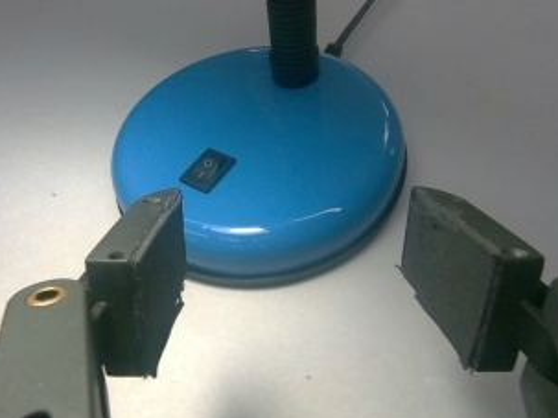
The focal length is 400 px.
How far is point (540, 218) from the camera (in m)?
0.169
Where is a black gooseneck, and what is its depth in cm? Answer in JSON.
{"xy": [290, 37], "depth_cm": 17.9}
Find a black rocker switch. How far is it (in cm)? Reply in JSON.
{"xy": [209, 168], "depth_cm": 17.0}
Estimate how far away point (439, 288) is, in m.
0.089
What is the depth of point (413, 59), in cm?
24.1
